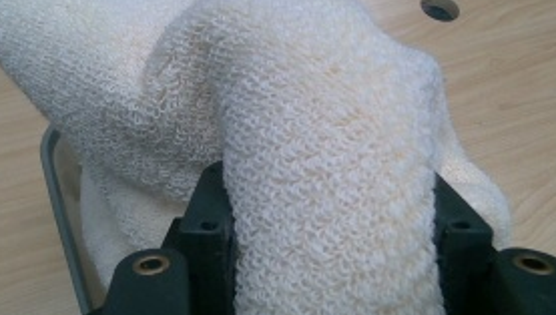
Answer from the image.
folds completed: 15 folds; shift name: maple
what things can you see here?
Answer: a cream cloth, dark gripper parts, a thin grey curved bar or rim and a light wooden surface with a round hole in it.
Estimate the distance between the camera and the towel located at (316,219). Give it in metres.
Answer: Around 0.078 metres
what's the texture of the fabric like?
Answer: looped and nubby, like terry cloth
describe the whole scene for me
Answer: a bunched-up cream cloth fills most of the view, sitting between the two dark jaws of a gripper. behind it is a light wood-look surface with a round hole near the top, and a thin grey bar or rim curves along the left side.
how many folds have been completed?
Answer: 15 folds have been completed.
